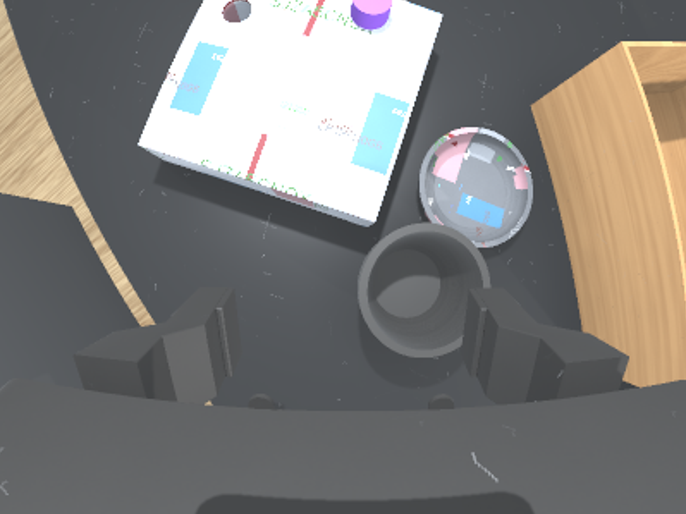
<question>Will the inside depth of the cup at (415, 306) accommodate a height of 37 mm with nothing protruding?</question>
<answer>Yes.</answer>
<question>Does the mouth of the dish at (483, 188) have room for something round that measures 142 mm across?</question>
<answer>No.</answer>
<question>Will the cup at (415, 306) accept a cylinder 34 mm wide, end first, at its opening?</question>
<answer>Yes.</answer>
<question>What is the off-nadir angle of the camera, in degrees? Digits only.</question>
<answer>2</answer>
